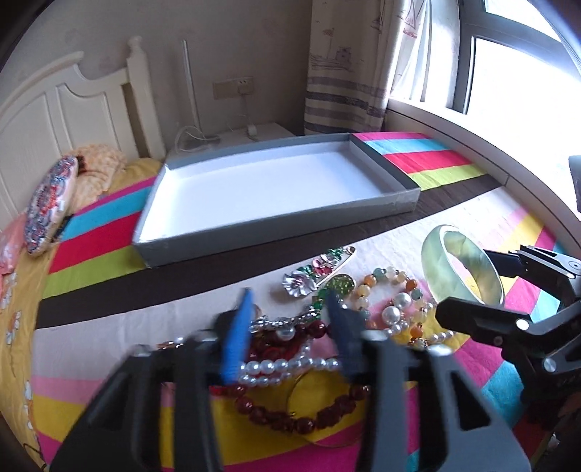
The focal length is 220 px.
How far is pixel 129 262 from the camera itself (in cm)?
19.0

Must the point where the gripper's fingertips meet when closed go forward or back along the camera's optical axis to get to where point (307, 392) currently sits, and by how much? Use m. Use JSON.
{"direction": "back", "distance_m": 0.020}

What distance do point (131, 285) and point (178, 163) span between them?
190 millimetres

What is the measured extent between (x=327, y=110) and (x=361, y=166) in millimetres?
520

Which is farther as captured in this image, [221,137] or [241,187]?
[221,137]

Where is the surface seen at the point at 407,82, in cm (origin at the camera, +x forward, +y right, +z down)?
(50.0, 37.1, -49.3)

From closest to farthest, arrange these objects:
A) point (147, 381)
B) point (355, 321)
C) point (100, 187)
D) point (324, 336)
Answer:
1. point (147, 381)
2. point (355, 321)
3. point (324, 336)
4. point (100, 187)

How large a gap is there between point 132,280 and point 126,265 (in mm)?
25

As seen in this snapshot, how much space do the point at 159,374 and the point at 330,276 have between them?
136 mm

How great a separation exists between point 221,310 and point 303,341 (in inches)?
2.57

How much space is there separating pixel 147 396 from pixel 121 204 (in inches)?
12.76

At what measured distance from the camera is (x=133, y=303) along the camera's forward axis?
15.7 centimetres

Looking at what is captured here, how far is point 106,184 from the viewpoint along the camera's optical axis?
1.947 ft

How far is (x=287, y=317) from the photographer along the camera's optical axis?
5.82 inches

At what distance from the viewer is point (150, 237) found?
7.66 inches

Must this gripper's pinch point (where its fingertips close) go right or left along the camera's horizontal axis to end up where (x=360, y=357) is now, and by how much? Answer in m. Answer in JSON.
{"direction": "right", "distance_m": 0.026}

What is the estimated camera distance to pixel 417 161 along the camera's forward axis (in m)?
0.331

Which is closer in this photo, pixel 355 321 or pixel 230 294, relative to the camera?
pixel 355 321

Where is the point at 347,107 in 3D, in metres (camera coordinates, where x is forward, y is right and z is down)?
(0.667, 0.201, -0.461)

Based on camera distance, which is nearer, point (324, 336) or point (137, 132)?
point (324, 336)

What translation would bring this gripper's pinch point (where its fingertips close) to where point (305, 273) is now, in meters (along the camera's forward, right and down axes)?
(0.032, 0.012, -0.010)

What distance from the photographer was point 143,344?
0.431ft

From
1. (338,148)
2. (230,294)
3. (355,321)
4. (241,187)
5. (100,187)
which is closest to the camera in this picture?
(355,321)

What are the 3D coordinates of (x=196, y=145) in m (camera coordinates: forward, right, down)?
(0.782, -0.369, -0.376)

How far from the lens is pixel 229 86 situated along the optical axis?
76.6 cm

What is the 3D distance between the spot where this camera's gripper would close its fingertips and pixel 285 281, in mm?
29

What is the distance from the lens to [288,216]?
18.5 cm
